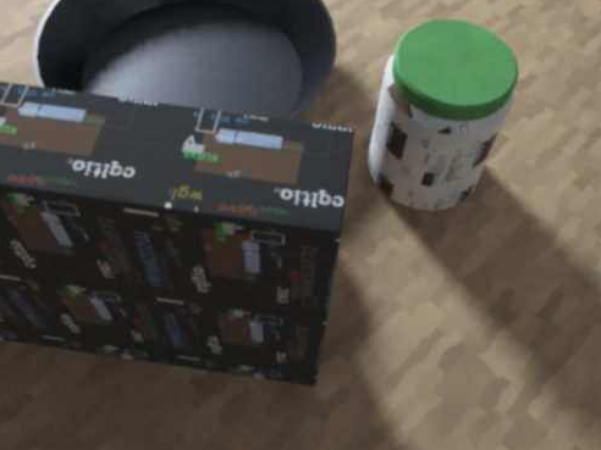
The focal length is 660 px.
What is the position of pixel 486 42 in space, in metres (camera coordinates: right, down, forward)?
(0.123, -0.121, 0.430)

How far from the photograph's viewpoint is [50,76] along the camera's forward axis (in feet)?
1.686

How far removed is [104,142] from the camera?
278mm

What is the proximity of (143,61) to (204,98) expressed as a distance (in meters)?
0.069

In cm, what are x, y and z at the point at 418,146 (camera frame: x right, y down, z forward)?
(7.9, -5.2, 43.7)

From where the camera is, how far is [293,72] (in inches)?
22.26

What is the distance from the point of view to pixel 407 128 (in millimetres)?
430

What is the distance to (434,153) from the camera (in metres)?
0.435

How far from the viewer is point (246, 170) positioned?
273 mm

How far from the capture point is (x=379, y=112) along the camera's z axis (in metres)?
0.462

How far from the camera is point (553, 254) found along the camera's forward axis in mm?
486

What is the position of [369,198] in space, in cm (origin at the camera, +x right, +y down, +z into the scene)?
(5.3, -2.1, 50.6)

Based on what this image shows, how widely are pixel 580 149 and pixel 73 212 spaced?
16.61 inches

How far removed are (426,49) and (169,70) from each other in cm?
23.9

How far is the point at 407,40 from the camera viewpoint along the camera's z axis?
0.428 m

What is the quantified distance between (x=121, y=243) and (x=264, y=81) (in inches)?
11.83
